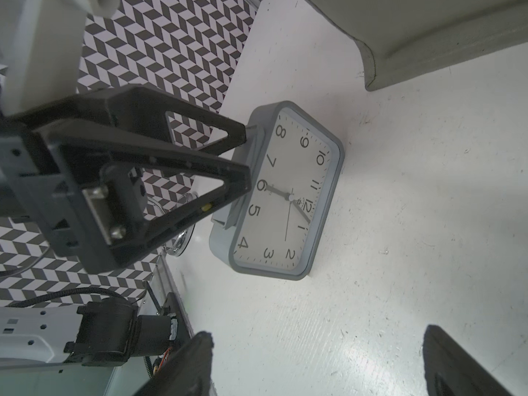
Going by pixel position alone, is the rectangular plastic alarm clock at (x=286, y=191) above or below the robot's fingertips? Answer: above
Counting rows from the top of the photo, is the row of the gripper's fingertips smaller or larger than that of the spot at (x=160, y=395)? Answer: smaller
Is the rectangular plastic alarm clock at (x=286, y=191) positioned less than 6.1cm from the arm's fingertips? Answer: no
